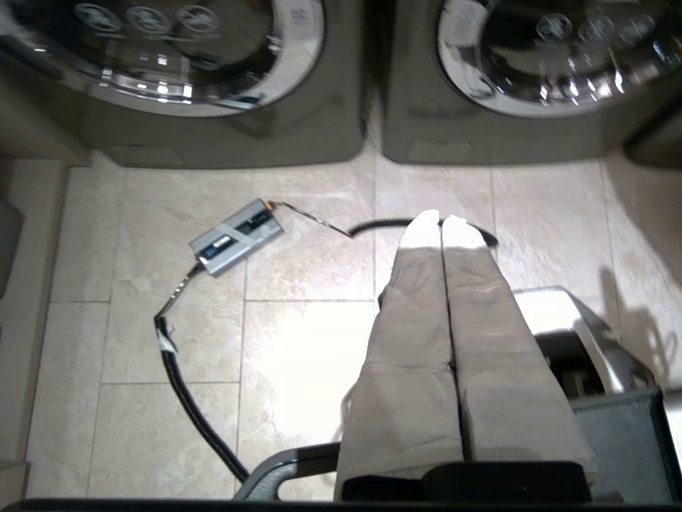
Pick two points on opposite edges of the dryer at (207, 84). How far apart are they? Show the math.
Actual span ≈ 62.6 cm
Opposite edges: (14, 84), (361, 84)
Span in the image = 361 − 14 = 347 px
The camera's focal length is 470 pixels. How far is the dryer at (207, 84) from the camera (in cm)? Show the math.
Distance from the camera = focal length × actual span / span in the image = 470 × 62.6 / 347 = 84.8 cm
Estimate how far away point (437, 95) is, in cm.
97.4
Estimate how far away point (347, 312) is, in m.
1.18
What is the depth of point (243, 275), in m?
1.18
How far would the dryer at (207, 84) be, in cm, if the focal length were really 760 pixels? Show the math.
Distance from the camera = focal length × actual span / span in the image = 760 × 62.6 / 347 = 137.1 cm
